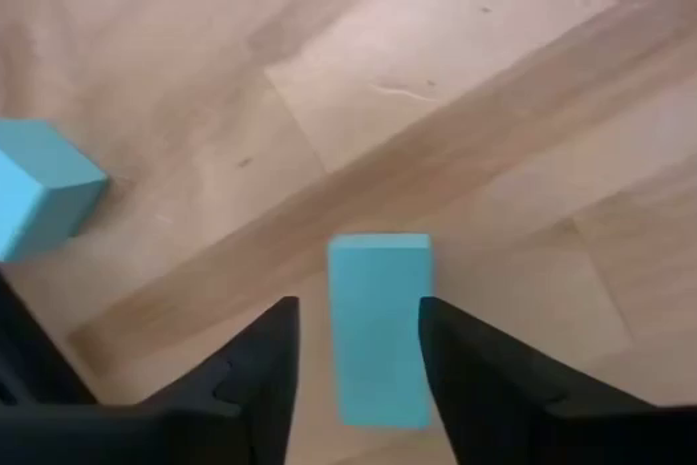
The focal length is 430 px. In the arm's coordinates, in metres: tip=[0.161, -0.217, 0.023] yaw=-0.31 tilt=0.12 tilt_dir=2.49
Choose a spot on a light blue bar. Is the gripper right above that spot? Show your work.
Light blue bar: at (379, 326)
Spot straight below the gripper: (357, 291)
Offset right in the image ≈ 0.007 m
Offset up in the image ≈ -0.011 m
Image right, in the arm's axes = (cos(yaw), sin(yaw)) = (cos(-0.31), sin(-0.31)) = (0.952, -0.305)
Image up, in the arm's axes = (-sin(yaw), cos(yaw)) = (0.305, 0.952)
Move = offset right × image right + offset up × image up = 0.007 × (0.952, -0.305) + (-0.011) × (0.305, 0.952) = (0.003, -0.013) m
New position = tip + move = (0.161, -0.217) + (0.003, -0.013) = (0.164, -0.230) m
Length of the move = √(0.003² + (-0.013)²) = 0.013 m
Lined up (within 0.02 m)? 0.013 < 0.02, so yes
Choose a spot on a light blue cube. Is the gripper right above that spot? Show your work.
Light blue cube: at (13, 186)
Spot straight below the gripper: (357, 291)
Offset right in the image ≈ -0.095 m
Offset up in the image ≈ 0.031 m
Image right, in the arm's axes = (cos(yaw), sin(yaw)) = (cos(-0.31), sin(-0.31)) = (0.952, -0.305)
Image up, in the arm's axes = (-sin(yaw), cos(yaw)) = (0.305, 0.952)
Move = offset right × image right + offset up × image up = -0.095 × (0.952, -0.305) + 0.031 × (0.305, 0.952) = (-0.081, 0.058) m
New position = tip + move = (0.161, -0.217) + (-0.081, 0.058) = (0.080, -0.159) m
Length of the move = √((-0.081)² + 0.058²) = 0.100 m
Lined up (within 0.02 m)? 0.100 ≥ 0.02, so no
